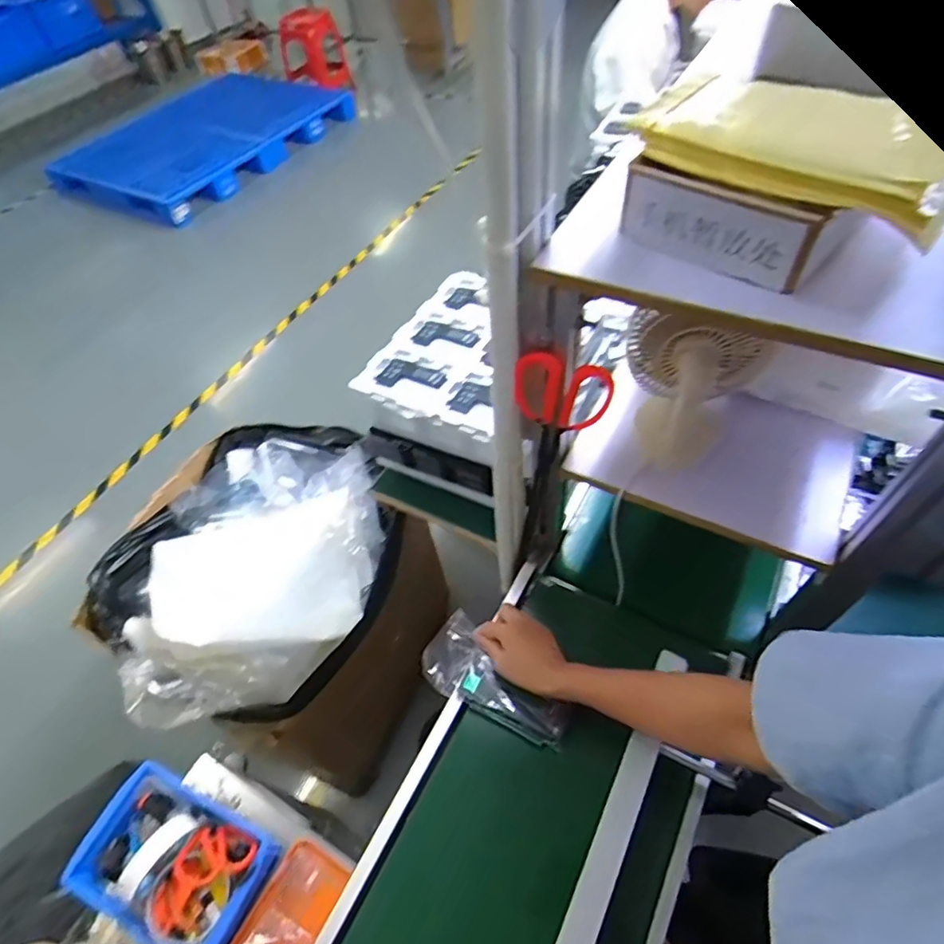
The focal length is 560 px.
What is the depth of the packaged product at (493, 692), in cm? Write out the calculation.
Opposite edges: (434, 637), (557, 745)
Actual size ≈ 19.6 cm
Apparent size = √((557 - 434)² + (745 - 637)²) = 164 px
Depth = focal length · actual size / apparent size = 560 · 19.6 / 164 = 66.9 cm
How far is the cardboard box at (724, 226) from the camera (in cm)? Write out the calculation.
Opposite edges: (623, 200), (834, 253)
Actual size ≈ 18.1 cm
Apparent size = √((834 - 623)² + (253 - 200)²) = 218 px
Depth = focal length · actual size / apparent size = 560 · 18.1 / 218 = 46.5 cm
